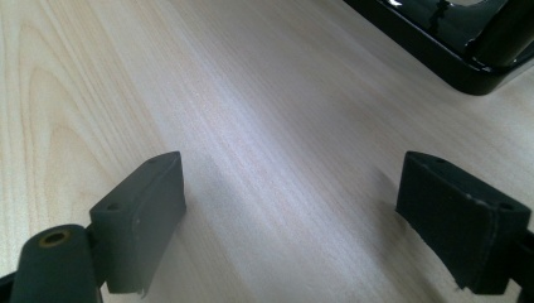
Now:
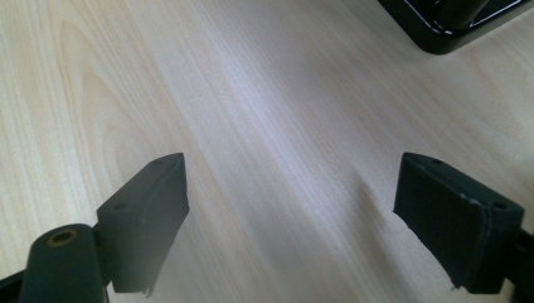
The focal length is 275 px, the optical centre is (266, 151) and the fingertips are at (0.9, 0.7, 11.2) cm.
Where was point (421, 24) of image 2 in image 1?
[455, 62]
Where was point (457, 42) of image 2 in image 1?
[498, 81]
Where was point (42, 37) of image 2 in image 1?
[5, 84]
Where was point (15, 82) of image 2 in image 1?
out of view
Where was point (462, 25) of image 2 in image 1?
[506, 63]
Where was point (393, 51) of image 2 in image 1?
[427, 92]
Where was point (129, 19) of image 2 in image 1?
[117, 64]
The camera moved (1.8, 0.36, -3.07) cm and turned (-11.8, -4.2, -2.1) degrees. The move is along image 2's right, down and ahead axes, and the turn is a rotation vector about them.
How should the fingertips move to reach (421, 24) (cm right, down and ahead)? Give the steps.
In image 1: (455, 62)
Lens distortion: small
Without the rotation = (455, 62) rotated by (11.8, 4.2, 2.1) degrees = (512, -5)
Parallax in x = 512 - 421 = 91 px
Pixels from centre = 512 - 266 = 246 px
Depth = (focal length * move right - pixels from centre * move ahead) / parallax = (275 * 1.8 - 246 * (-3.07)) / 91 = (495 - (-755.22)) / 91 = 1250.22 / 91 = 13.7 cm
Right of the camera = (x - centre x) * depth / focal length = (421 - 266) * 13.7 / 275 = 7.7 cm
Down from the camera = (y - centre y) * depth / focal length = (24 - 151) * 13.7 / 275 = -6.3 cm
From the fingertips = (right, down, depth) - fingertips = (7.7, -6.3, 13.7) - (0.9, 0.7, 11.2) = (6.8, -7.0, 2.5) cm
Between the fingers? no
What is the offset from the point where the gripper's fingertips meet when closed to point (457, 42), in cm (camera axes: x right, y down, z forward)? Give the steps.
In image 1: (498, 81)
Lens distortion: small
Without the rotation = (498, 81) rotated by (11.8, 4.2, 2.1) degrees = (560, 19)
Parallax in x = 560 - 457 = 103 px
Pixels from centre = 560 - 266 = 294 px
Depth = (focal length * move right - pixels from centre * move ahead) / parallax = (275 * 1.8 - 294 * (-3.07)) / 103 = (495 - (-902.58)) / 103 = 1397.58 / 103 = 13.6 cm
Right of the camera ≈ 9.6 cm
Down from the camera ≈ -5.4 cm
From the fingertips = (right, down, depth) - fingertips = (9.6, -5.4, 13.6) - (0.9, 0.7, 11.2) = (8.7, -6.1, 2.4) cm
Between the fingers? no
